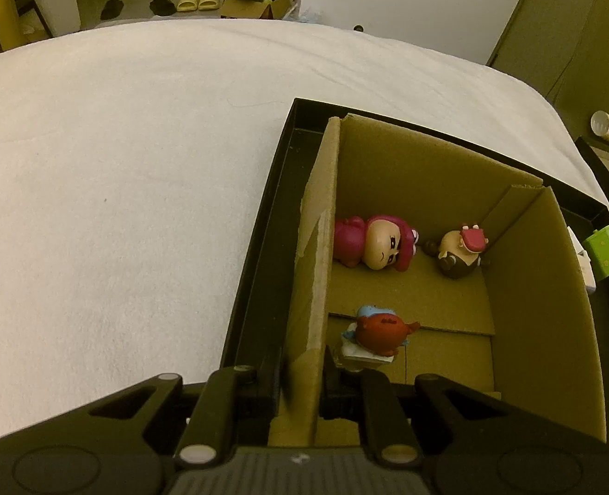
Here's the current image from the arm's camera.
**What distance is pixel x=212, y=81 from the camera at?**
357mm.

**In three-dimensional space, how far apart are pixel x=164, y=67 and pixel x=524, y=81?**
1380mm.

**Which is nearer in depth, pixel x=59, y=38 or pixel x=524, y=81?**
Pixel x=59, y=38.

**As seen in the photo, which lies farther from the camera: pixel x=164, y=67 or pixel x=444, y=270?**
Pixel x=164, y=67.

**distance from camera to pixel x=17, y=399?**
160mm.

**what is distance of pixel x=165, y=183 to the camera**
272mm.

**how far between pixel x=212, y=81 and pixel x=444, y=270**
316mm.

